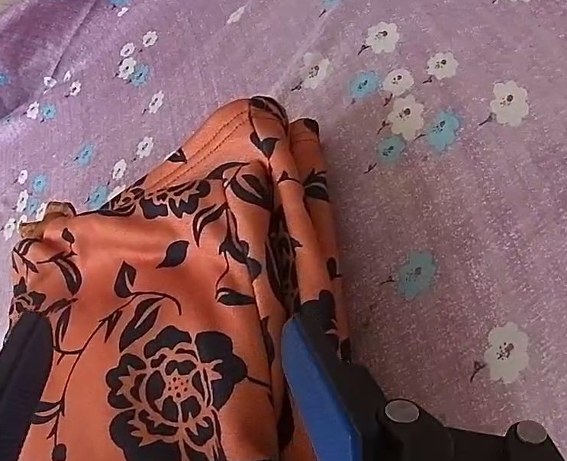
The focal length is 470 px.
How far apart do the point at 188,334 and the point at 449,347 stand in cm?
11.3

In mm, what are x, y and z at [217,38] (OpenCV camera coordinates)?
(-49, -158, 362)

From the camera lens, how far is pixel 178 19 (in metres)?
0.41

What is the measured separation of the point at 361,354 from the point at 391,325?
1.9cm

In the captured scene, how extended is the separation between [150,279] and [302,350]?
14.2 cm

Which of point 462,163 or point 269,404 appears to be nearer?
point 269,404

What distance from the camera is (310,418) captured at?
0.323 feet

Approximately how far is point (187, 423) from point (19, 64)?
534mm

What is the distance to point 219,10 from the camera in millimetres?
388

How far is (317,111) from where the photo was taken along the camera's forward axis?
0.28m

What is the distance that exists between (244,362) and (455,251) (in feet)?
0.35

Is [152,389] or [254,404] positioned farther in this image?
[152,389]

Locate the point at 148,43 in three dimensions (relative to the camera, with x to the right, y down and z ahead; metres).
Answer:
(-0.127, -0.184, 0.419)

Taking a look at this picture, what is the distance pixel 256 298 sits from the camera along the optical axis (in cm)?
18.7

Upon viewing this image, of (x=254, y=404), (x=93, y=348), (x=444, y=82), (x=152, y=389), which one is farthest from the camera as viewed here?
(x=444, y=82)

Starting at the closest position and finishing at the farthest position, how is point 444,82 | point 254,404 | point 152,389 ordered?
point 254,404, point 152,389, point 444,82

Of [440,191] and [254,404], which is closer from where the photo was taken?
[254,404]

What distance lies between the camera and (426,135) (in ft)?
0.77

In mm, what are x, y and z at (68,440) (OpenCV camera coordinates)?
(-97, 105, 193)

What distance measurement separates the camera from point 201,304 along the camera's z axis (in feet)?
0.66

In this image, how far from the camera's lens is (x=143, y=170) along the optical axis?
13.74 inches

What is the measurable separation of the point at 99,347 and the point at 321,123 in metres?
0.18

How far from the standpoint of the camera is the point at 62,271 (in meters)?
0.29
